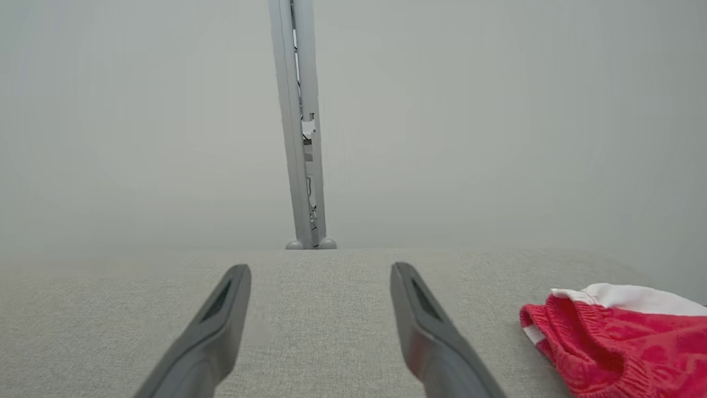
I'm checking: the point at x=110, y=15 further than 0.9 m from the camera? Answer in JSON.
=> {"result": false}
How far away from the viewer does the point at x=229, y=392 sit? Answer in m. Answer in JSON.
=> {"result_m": 0.225}
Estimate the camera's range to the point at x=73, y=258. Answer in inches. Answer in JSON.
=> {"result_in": 17.7}
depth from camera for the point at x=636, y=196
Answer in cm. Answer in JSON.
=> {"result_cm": 71.3}
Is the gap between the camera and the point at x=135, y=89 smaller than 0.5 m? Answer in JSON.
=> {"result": false}
